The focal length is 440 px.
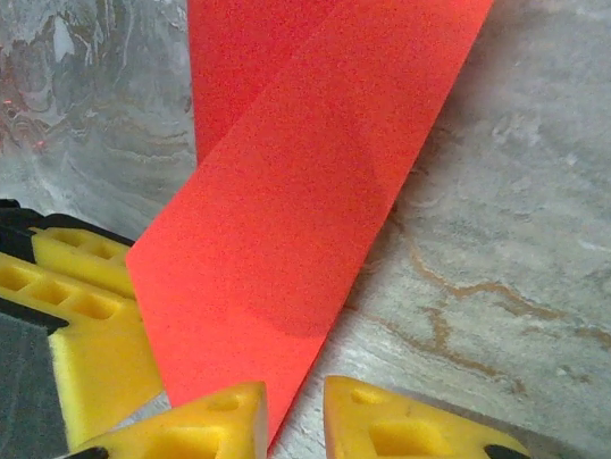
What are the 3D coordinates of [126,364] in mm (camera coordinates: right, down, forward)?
(-47, 36, 115)

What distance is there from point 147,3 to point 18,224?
8.4 cm

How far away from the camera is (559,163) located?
7.1cm

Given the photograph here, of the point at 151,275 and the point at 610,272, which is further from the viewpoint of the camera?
the point at 151,275

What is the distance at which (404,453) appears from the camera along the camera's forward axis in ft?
0.240

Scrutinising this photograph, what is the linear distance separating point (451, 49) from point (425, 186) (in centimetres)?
2.6

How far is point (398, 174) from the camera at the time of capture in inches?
3.30

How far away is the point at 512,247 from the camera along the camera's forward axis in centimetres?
7.9

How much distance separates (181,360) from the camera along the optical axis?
0.387 ft

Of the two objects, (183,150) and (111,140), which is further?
(111,140)

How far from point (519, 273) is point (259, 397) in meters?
0.052

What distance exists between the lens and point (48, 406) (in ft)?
0.348

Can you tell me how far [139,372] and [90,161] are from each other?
0.112m

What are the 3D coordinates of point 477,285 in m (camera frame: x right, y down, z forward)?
(0.032, 0.011, 0.084)

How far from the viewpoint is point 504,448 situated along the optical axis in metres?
0.064

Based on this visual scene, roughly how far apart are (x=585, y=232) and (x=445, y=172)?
0.082 feet

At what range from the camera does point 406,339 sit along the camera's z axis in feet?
0.320

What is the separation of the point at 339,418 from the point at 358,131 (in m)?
0.051

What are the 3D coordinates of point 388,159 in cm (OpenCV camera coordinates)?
(1.6, -1.3, 8.3)

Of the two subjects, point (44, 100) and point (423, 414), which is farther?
point (44, 100)

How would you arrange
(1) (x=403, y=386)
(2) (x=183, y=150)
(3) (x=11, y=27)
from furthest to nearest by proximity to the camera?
(3) (x=11, y=27) > (2) (x=183, y=150) > (1) (x=403, y=386)

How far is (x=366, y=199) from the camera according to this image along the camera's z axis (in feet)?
0.291

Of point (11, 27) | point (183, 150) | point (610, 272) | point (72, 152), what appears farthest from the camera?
point (11, 27)
